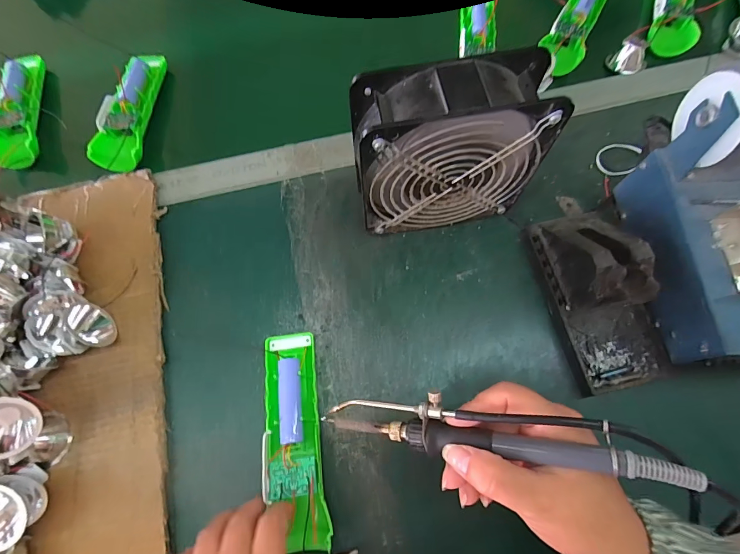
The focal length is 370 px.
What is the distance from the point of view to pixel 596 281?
0.293 m

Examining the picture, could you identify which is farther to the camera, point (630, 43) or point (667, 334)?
point (630, 43)

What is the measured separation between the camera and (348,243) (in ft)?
1.228

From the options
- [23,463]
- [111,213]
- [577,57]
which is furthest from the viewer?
[577,57]

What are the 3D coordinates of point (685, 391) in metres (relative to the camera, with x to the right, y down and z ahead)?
(0.325, 0.118, 0.384)

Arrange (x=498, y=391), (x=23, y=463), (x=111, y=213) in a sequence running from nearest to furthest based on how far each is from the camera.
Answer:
(x=498, y=391), (x=23, y=463), (x=111, y=213)

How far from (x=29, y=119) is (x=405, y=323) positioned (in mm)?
485

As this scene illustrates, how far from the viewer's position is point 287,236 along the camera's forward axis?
1.241ft

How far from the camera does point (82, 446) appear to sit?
0.307 metres

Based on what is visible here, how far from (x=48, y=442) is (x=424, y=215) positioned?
38.6 centimetres

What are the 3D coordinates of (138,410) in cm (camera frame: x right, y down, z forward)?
(-19.6, 11.4, 31.6)

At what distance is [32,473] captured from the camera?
0.949 ft

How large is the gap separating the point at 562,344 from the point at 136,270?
401mm

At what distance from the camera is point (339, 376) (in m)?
0.330

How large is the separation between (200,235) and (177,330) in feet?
0.316

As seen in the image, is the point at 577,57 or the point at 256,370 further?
the point at 577,57

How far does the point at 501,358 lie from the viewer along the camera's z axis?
0.333 metres

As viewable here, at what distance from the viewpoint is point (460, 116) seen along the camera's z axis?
0.792ft

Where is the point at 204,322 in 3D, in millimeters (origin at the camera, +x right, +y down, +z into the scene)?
(-155, 43, 350)

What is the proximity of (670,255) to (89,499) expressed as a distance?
51.2cm

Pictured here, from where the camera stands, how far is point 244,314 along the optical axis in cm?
35.1

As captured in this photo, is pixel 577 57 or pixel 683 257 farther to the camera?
pixel 577 57

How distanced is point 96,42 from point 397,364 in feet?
3.250
